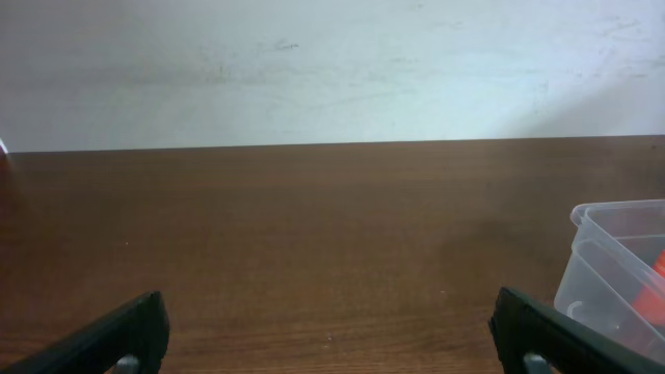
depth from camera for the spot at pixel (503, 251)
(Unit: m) approximately 0.367 m
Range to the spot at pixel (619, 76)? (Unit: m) approximately 0.597 m
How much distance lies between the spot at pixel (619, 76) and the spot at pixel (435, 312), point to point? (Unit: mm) approximately 601 mm
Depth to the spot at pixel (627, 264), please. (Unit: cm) approximately 21.8 cm
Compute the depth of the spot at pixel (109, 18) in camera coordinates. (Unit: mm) approximately 508 mm
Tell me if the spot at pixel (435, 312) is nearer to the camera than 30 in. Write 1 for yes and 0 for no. 1
